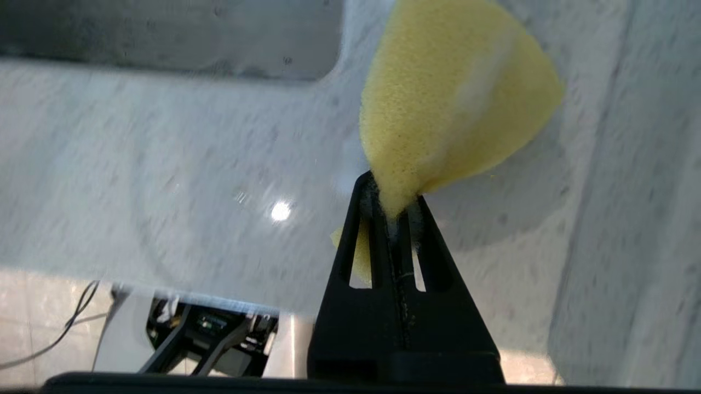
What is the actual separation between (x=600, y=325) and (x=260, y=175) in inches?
6.14

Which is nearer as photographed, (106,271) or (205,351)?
(106,271)

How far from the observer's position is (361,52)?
137 mm

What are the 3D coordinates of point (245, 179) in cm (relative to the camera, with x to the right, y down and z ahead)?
(-4.6, -0.8, 15.1)

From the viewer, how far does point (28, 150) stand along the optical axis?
160mm

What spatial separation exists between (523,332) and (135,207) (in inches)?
7.11

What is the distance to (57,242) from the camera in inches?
6.60

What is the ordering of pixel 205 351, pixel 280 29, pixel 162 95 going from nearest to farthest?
1. pixel 162 95
2. pixel 280 29
3. pixel 205 351

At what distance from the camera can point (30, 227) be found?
0.168 meters

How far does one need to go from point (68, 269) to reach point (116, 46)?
292 millimetres

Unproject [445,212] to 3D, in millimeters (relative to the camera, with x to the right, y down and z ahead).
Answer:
(40, 6, 152)

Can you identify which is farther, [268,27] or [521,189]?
[268,27]

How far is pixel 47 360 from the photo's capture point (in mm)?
1341

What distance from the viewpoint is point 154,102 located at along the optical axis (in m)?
0.149

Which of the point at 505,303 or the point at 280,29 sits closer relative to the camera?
the point at 505,303

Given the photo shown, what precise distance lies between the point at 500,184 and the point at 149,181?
15.6 centimetres

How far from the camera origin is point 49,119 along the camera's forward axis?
155 mm

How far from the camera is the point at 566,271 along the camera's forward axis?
0.475 feet

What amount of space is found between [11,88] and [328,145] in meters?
0.144

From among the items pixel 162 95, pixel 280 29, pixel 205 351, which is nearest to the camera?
pixel 162 95

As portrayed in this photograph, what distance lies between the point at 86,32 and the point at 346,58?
14.68 inches

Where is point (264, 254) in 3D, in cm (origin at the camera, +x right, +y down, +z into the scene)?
(-3.9, 2.5, 15.6)

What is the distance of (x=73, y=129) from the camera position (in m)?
0.155
